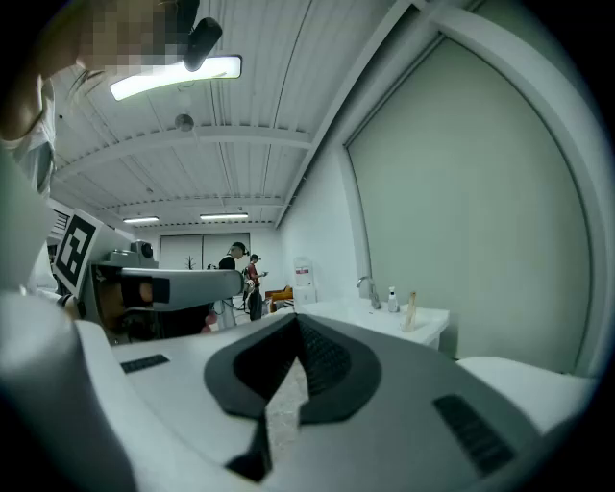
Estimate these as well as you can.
What distance separates the cup at (411,311) from the camera? No need to be exact.
2 ft
depth from camera for the spot at pixel (359,146)
No need to be exact.
4 ft
how about the spot at pixel (313,252), is it farther than 4 ft from the camera
Write 1 for yes and 0 for no.
1
Straight-line distance, the spot at pixel (284,199) to the cup at (411,311)? No need to be exact.
11 ft
How far is the spot at pixel (237,158) from the spot at pixel (173,229)? No need to be exact.
12 ft
